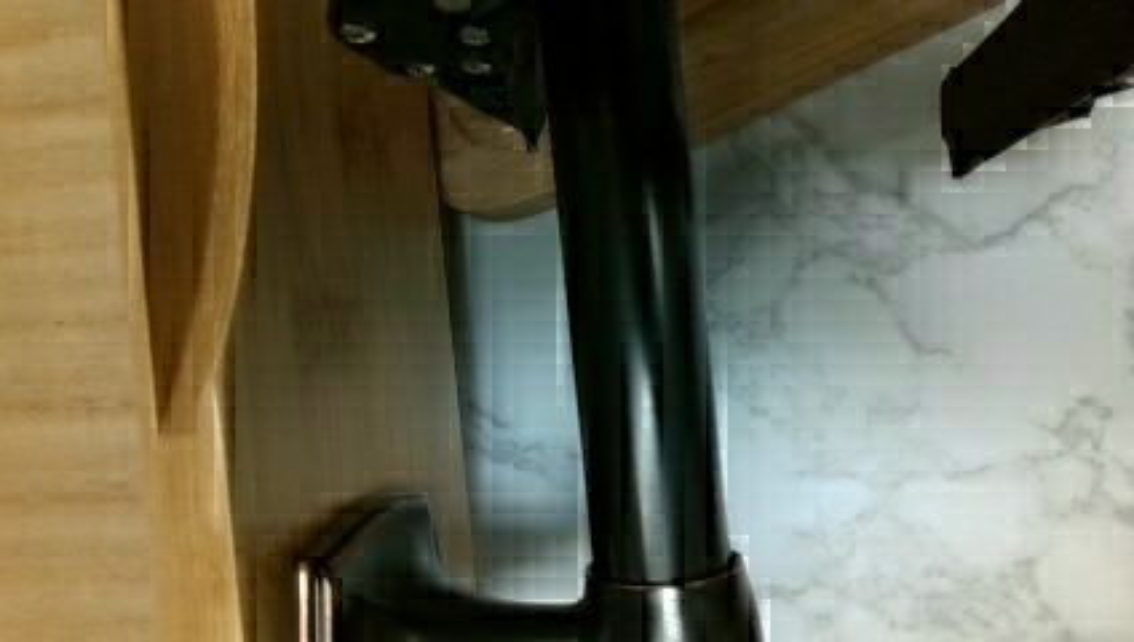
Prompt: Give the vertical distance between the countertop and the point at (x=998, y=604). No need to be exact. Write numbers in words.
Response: Zero inches.

